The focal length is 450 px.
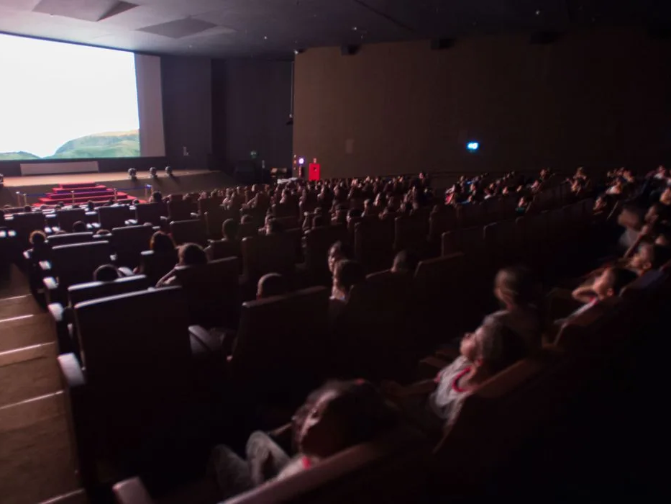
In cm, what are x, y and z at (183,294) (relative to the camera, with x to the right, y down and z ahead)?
(-64, 17, 184)

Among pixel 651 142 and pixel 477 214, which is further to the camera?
pixel 651 142

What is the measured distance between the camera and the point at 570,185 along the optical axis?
25.1ft

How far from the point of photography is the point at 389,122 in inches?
518

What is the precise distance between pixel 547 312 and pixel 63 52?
14.9 meters

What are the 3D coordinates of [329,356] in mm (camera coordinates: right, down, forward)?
(-36, 521, 2268)

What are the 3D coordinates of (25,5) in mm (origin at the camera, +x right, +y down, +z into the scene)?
(-6099, -4845, 8534)

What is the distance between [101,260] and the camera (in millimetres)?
3225

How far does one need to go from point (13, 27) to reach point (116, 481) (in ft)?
42.7

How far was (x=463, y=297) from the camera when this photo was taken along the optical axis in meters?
2.96

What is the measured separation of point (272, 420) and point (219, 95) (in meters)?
16.5

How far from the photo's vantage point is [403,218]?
4076 mm

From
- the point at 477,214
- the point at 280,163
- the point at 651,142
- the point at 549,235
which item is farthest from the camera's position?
the point at 280,163

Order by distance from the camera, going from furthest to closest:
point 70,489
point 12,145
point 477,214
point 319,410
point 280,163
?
point 280,163
point 12,145
point 477,214
point 70,489
point 319,410

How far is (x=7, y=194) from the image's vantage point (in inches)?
411

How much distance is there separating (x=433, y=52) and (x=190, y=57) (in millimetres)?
8542

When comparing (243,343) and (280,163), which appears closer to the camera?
(243,343)

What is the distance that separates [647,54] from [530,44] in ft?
7.55

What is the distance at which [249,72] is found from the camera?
1680 centimetres

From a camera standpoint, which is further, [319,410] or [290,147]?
[290,147]

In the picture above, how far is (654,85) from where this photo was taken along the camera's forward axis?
957 cm

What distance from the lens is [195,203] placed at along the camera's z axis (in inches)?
264

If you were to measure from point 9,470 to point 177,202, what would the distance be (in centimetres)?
412
